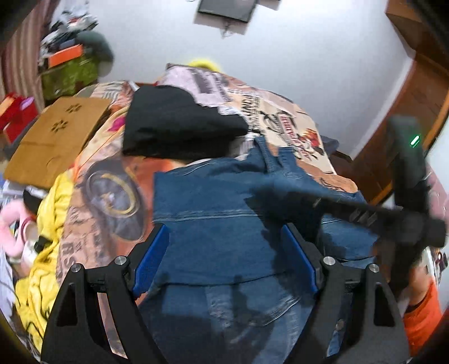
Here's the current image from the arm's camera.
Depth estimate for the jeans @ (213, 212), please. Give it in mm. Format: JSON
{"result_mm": 265}

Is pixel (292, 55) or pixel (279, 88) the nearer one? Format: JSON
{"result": "pixel (292, 55)"}

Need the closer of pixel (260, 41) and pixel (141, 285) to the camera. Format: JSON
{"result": "pixel (141, 285)"}

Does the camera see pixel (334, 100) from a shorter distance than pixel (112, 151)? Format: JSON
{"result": false}

